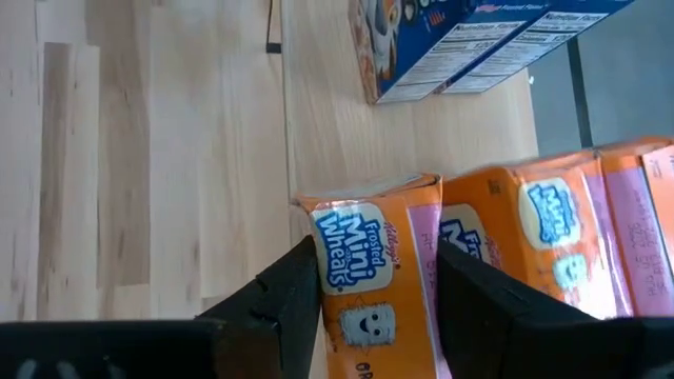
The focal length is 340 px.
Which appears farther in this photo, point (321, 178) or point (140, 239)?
point (140, 239)

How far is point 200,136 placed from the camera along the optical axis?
13.55 inches

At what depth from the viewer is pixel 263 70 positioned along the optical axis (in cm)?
36.9

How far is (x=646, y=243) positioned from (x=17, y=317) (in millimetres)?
429

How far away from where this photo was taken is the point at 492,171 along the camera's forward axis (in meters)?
0.116

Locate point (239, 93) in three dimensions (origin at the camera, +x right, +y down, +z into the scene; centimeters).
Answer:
(-11.0, -10.3, 35.9)

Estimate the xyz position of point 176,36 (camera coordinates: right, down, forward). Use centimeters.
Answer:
(-17.3, -15.9, 34.9)

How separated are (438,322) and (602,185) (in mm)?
82

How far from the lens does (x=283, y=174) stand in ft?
1.189

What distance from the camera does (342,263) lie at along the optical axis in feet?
0.278

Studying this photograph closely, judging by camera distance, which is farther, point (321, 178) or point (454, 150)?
point (454, 150)

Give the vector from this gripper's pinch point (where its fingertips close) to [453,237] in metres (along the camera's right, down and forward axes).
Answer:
(0.029, -0.002, 0.013)

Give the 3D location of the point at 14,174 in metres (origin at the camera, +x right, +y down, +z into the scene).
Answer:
(-0.291, -0.014, 0.298)

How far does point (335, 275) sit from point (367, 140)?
6.17 inches

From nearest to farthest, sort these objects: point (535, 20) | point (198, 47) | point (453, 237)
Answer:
point (453, 237) < point (535, 20) < point (198, 47)

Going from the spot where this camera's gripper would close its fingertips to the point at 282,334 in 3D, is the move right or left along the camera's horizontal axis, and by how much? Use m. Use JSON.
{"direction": "left", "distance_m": 0.021}

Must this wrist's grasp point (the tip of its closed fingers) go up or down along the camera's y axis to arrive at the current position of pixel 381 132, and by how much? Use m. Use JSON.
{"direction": "up", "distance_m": 0.058}

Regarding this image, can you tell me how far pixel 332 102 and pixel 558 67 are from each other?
1866 mm

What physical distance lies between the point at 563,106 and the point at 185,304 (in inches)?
73.47

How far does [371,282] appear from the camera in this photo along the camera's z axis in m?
0.085

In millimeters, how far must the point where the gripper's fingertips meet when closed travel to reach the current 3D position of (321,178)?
116

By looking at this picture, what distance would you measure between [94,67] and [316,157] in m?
0.265

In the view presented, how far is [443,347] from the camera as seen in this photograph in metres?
0.087

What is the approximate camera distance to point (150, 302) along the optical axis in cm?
31.5

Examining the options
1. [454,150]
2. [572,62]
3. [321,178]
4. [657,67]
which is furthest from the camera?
[657,67]

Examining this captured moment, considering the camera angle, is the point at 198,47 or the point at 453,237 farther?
the point at 198,47

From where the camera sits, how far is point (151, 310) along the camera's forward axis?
31.5 centimetres
